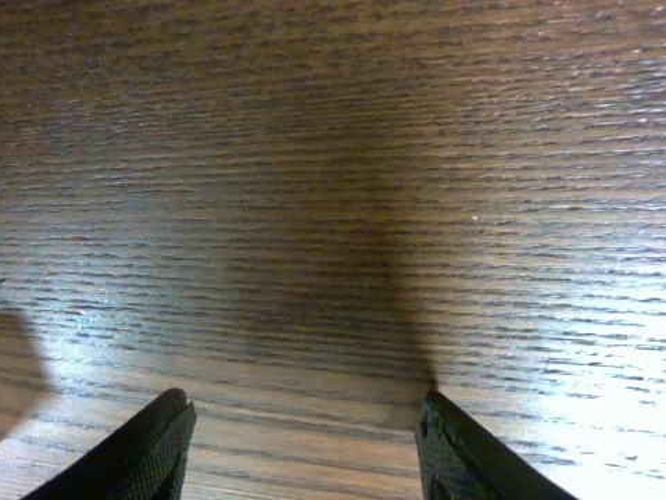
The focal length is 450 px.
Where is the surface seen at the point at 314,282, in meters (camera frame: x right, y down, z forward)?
(-0.004, 0.007, 0.092)

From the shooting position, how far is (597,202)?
0.257 feet

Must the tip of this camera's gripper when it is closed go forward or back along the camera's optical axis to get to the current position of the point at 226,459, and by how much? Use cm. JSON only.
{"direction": "forward", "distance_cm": 2.0}

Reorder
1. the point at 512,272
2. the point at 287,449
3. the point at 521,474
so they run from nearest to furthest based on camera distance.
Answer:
the point at 521,474
the point at 512,272
the point at 287,449

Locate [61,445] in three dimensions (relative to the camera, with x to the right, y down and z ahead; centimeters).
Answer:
(-7.9, 5.7, 12.5)

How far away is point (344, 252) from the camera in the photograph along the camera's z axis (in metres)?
0.089

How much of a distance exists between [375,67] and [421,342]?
53mm

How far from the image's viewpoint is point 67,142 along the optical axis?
0.296 ft

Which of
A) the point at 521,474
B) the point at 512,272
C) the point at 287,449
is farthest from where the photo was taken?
the point at 287,449

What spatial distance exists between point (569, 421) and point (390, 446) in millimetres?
37

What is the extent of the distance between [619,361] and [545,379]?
0.52 inches

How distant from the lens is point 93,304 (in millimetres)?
104

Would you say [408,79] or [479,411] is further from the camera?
[479,411]

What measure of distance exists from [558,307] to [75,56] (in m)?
0.103

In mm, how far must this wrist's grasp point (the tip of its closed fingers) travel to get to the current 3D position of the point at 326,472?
26

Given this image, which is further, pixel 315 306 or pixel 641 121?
pixel 315 306

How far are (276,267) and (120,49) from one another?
0.051 meters

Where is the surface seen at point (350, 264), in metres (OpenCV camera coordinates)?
(0.003, 0.003, 0.090)

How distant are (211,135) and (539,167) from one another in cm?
5.9

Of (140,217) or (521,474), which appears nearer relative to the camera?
(521,474)

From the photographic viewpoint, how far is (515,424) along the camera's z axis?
0.315ft

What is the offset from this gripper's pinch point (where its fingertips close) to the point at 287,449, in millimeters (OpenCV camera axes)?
(-4, 14, 15)

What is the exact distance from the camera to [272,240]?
9.1 cm

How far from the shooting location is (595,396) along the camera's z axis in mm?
91

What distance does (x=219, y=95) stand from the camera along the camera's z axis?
0.082 metres

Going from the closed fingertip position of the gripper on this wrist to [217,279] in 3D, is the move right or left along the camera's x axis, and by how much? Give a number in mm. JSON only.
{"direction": "left", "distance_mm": 18}

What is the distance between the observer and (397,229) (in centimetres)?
8.6
